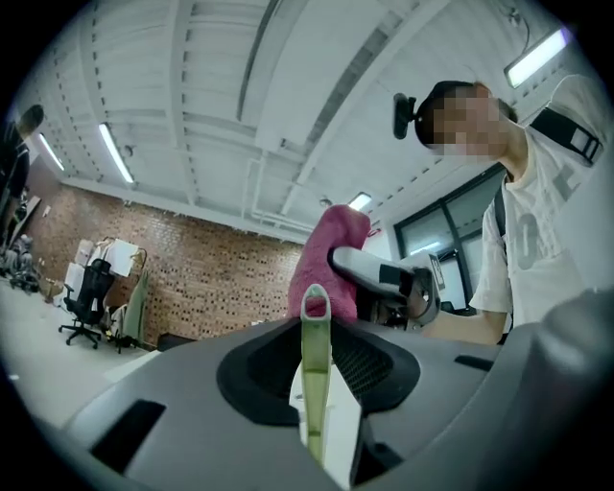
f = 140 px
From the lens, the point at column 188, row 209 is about 2.3 meters away.
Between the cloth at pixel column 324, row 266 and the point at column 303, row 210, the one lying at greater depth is the point at column 303, row 210.
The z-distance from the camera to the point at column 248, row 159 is 1.5 meters.
